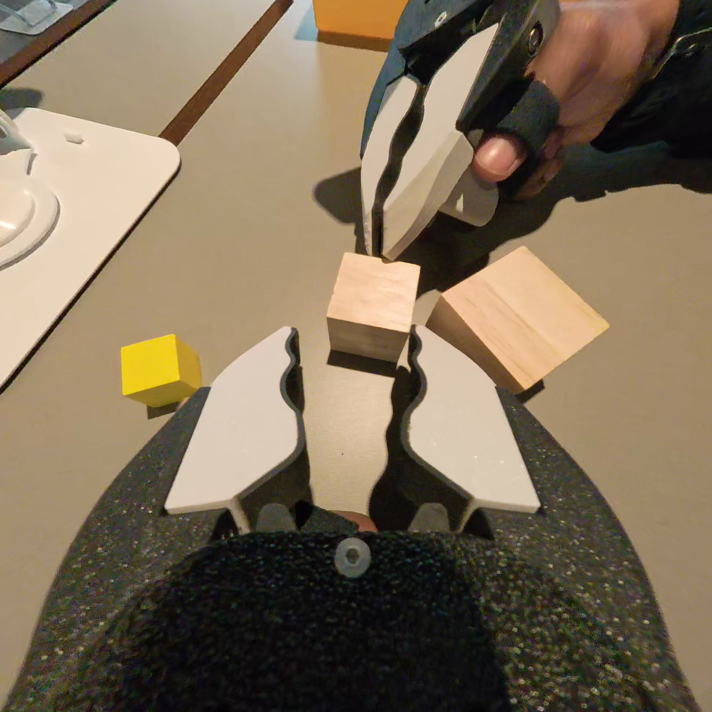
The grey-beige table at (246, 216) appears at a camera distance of 21 cm.
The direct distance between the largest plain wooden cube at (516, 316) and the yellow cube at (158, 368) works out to 16 cm.
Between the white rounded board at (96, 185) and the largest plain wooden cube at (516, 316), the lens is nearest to the largest plain wooden cube.
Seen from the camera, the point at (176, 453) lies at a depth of 7 cm.
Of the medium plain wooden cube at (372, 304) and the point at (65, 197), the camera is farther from the point at (65, 197).
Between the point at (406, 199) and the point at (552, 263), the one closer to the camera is the point at (406, 199).
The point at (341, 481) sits 14 cm from the camera.
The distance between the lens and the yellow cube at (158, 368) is 14 cm.
